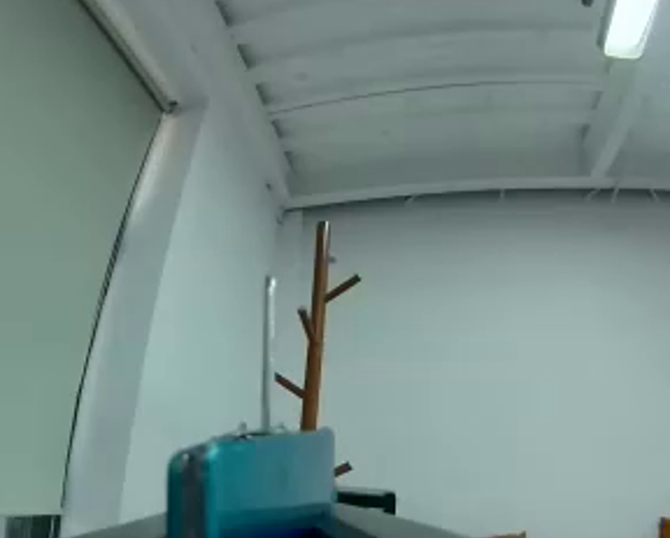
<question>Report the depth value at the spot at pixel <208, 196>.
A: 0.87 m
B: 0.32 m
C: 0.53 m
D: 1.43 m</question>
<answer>D</answer>
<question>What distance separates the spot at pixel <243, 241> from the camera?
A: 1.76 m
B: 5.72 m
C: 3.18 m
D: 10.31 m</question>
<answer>A</answer>
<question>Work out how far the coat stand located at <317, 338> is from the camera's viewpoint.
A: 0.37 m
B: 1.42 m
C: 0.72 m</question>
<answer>C</answer>
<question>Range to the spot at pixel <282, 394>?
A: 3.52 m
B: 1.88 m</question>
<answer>B</answer>
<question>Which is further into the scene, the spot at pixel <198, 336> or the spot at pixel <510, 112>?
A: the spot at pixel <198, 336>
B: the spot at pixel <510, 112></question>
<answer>B</answer>
